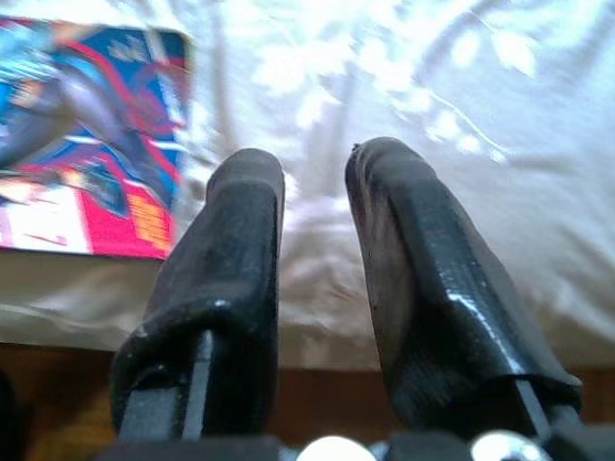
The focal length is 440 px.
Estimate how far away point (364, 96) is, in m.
0.316
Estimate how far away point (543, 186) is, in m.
0.318
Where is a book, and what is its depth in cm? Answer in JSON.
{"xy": [70, 143], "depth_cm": 29.2}
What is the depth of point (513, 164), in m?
0.318
